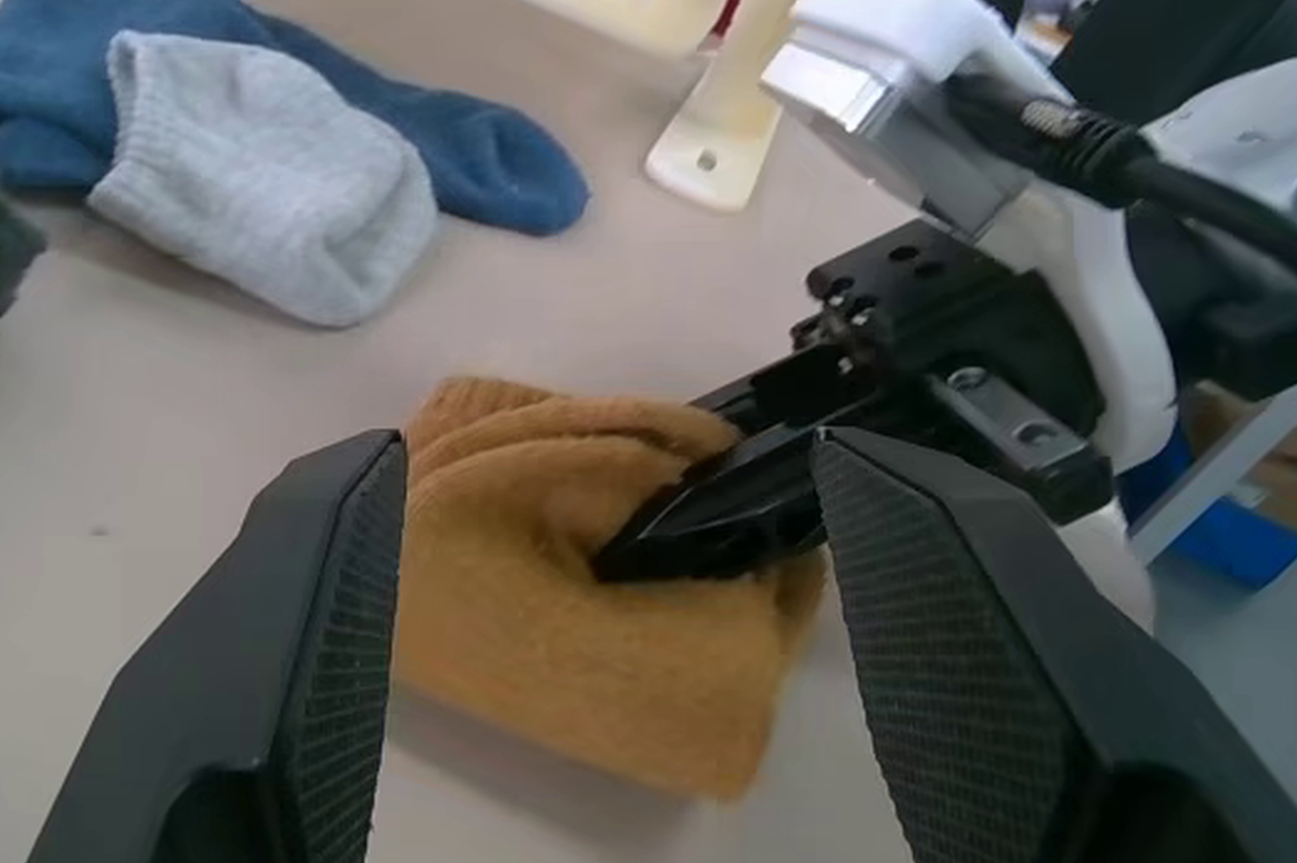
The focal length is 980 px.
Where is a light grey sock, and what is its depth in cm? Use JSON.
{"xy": [251, 172], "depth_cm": 26.1}
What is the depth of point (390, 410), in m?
0.24
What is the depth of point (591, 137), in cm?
41.4
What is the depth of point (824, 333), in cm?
20.8
